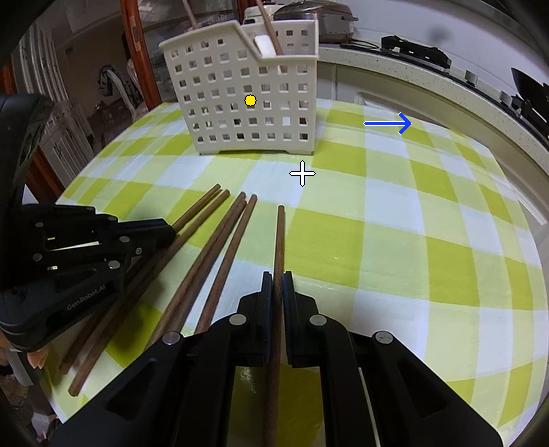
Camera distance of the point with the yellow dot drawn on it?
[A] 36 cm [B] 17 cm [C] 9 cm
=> B
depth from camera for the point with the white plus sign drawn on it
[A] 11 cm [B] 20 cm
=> B
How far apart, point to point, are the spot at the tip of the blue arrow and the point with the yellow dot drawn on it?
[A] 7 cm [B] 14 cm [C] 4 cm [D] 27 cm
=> D
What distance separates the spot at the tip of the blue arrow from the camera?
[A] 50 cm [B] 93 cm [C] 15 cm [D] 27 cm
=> D
